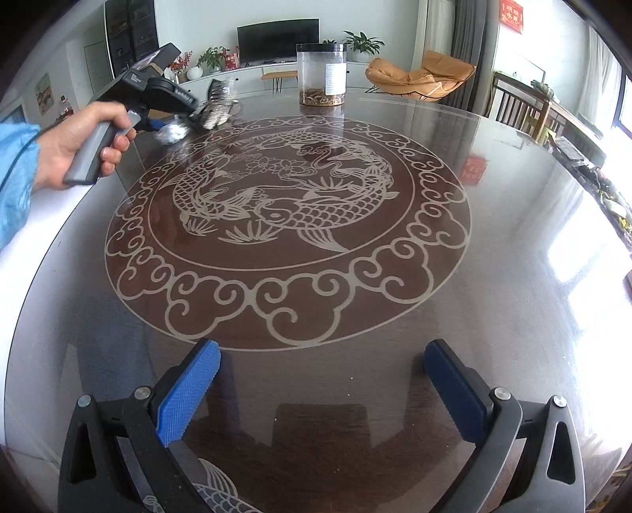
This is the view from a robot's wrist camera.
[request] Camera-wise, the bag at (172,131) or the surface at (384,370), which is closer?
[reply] surface at (384,370)
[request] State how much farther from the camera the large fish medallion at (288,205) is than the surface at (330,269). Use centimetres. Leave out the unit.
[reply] 3.6
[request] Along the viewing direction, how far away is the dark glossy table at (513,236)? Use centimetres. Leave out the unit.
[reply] 17.1
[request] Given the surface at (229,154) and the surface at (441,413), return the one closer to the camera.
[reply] surface at (441,413)
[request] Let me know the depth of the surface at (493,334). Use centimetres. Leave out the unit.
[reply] 12.0
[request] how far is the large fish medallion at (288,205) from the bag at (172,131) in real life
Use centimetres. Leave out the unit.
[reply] 26.2
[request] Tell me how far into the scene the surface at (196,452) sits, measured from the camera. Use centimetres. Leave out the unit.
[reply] 8.4
